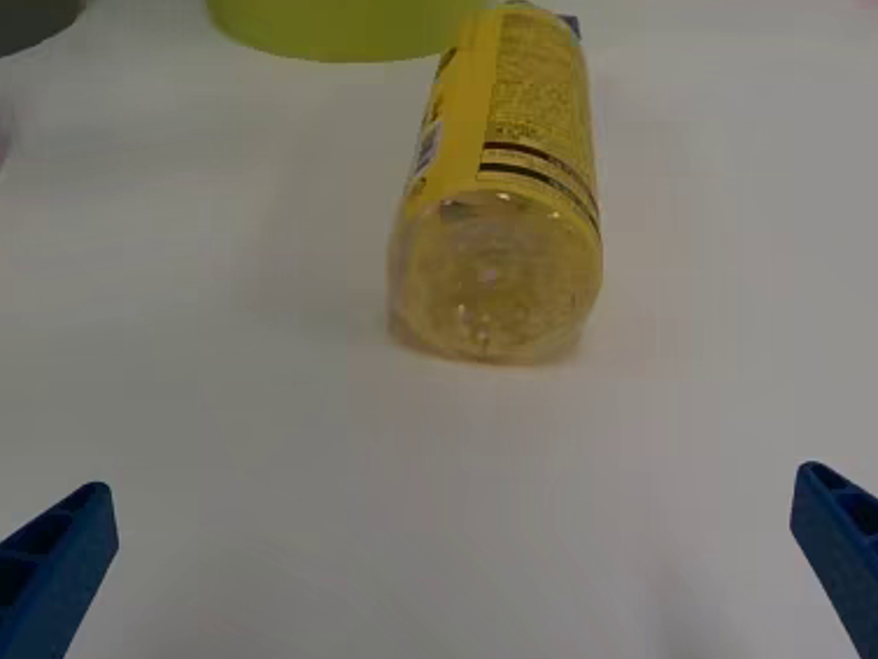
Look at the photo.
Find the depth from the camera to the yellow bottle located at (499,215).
25.0 cm

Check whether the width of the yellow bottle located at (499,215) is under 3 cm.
no

